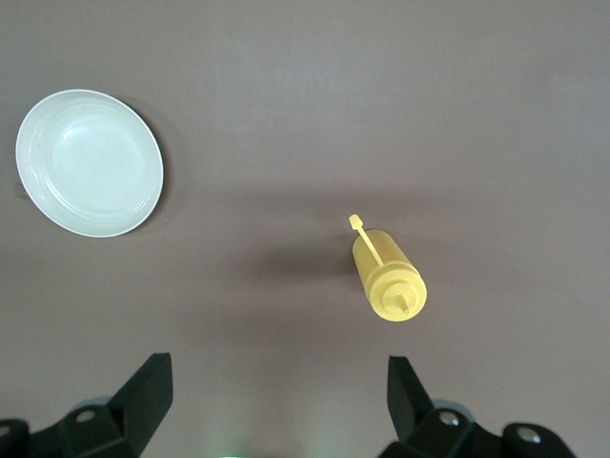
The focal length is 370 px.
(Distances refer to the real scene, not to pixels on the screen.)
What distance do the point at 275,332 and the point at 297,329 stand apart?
0.035 meters

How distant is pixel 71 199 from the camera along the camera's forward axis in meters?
0.529

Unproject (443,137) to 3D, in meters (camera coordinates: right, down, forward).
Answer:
(0.189, -0.128, 0.509)

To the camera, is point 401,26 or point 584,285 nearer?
point 401,26

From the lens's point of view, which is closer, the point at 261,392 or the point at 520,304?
the point at 520,304

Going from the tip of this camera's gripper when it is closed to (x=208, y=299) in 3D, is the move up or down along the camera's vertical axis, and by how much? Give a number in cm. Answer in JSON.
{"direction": "down", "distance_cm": 4.7}

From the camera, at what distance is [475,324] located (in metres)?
0.584

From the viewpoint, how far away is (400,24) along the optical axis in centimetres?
47.3

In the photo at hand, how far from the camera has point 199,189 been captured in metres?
0.528

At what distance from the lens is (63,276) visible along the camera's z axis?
1.854 feet

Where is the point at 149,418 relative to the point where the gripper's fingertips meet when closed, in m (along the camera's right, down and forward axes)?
(-0.045, 0.006, -0.035)

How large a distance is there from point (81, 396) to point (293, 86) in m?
0.613

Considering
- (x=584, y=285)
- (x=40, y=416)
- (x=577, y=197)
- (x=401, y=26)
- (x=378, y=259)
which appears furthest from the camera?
(x=40, y=416)

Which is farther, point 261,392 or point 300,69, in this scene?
point 261,392

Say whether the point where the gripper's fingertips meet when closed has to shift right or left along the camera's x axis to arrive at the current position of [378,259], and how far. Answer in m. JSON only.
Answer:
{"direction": "right", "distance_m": 0.089}

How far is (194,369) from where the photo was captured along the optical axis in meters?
0.607

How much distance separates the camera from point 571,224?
21.29 inches

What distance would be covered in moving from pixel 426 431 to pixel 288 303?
48.3 centimetres

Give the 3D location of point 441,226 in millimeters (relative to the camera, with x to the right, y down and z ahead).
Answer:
(198, -6, 542)

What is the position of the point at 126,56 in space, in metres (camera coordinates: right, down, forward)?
(-0.240, -0.230, 0.485)

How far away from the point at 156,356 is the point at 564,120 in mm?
582

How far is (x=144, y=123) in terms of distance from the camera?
48.6 cm

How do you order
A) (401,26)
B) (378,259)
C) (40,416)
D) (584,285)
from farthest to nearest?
(40,416) > (584,285) > (401,26) > (378,259)

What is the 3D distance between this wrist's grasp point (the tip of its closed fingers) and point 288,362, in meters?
0.466

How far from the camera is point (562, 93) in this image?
0.494m

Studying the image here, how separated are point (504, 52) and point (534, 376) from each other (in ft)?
1.668

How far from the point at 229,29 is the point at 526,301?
58.9 centimetres
